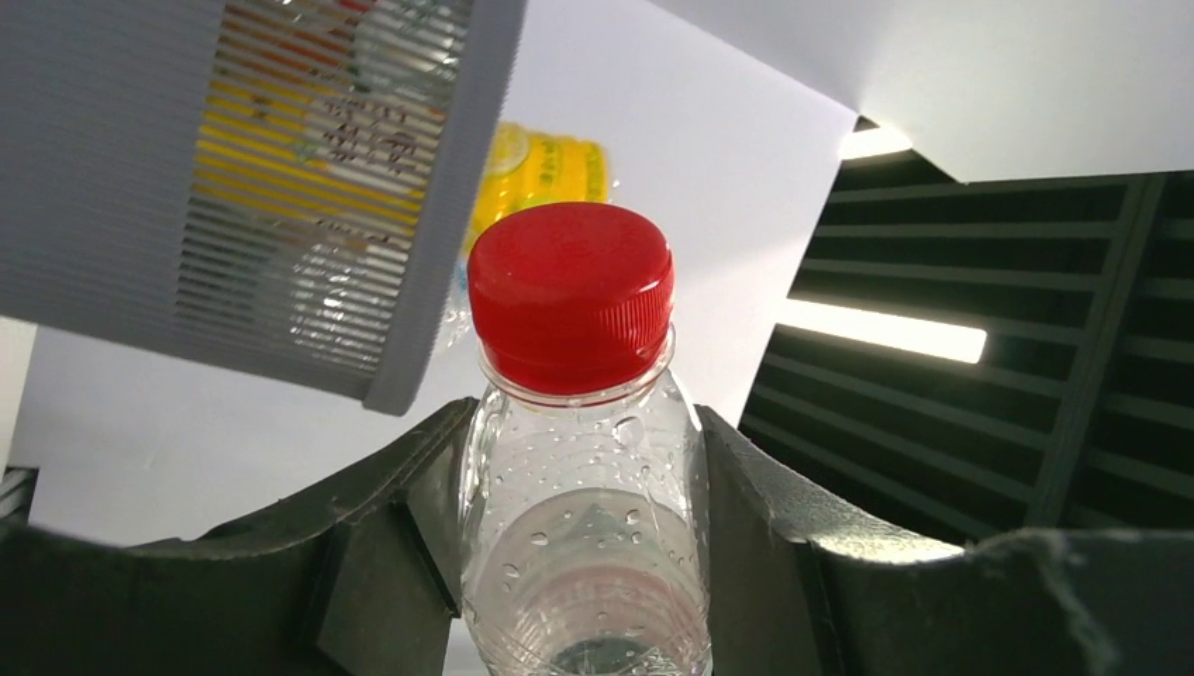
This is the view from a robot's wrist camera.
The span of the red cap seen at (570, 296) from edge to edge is 4 centimetres.
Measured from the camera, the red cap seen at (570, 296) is 10 centimetres away.
